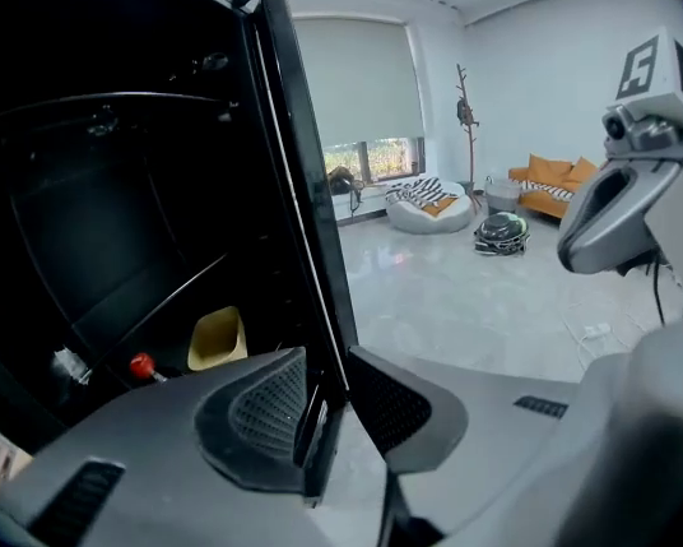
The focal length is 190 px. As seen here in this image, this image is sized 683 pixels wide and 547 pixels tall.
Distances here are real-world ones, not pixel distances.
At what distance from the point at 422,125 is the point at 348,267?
222.3 centimetres

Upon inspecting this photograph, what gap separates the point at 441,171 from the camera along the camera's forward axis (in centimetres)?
218.0

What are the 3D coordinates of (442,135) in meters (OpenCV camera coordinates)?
(1.326, -1.739, 1.950)

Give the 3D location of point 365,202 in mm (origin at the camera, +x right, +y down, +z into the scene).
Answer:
(283, -843, 2167)

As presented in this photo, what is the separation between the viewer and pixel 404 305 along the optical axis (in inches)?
41.81

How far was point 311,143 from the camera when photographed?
9.06 inches

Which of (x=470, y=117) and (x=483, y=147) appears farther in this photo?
(x=483, y=147)

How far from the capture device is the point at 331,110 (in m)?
1.68

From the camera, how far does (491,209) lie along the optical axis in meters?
1.80

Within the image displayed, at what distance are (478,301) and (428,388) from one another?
1164 mm

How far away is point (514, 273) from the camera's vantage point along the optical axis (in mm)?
1055

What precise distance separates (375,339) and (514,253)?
51.88 inches

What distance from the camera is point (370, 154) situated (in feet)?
7.04

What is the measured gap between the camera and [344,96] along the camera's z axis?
1.63 m

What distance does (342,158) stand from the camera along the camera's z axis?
81.90 inches

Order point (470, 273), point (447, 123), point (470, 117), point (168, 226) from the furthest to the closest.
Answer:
point (447, 123), point (470, 117), point (470, 273), point (168, 226)

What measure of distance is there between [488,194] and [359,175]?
155.1cm

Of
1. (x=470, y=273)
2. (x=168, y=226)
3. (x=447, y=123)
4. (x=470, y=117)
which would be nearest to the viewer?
(x=168, y=226)

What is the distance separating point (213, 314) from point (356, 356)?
0.42 metres

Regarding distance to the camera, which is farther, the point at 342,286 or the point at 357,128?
the point at 357,128

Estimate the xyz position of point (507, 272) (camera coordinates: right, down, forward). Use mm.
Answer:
(1124, 15, 1078)

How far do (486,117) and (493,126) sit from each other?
175mm

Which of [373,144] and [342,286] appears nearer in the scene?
[342,286]
